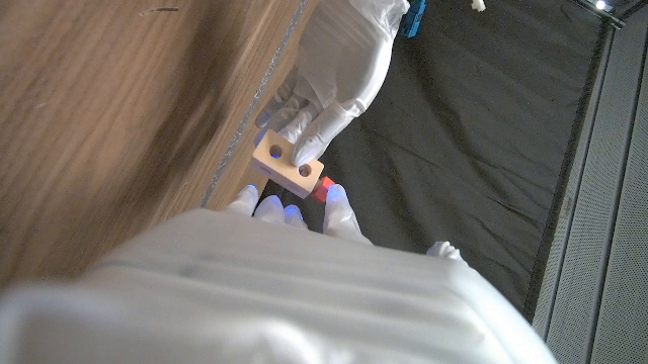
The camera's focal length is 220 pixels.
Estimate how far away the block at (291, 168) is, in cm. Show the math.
Physical size ≈ 6.1 cm
Edges: (257, 146), (315, 183)
Apparent size = √((315 - 257)² + (183 - 146)²) = 69 px
Depth = focal length × physical size / apparent size = 220 × 6.1 / 69 = 19.4 cm
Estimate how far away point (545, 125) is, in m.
0.709
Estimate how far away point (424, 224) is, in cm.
64.4
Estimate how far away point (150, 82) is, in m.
0.203
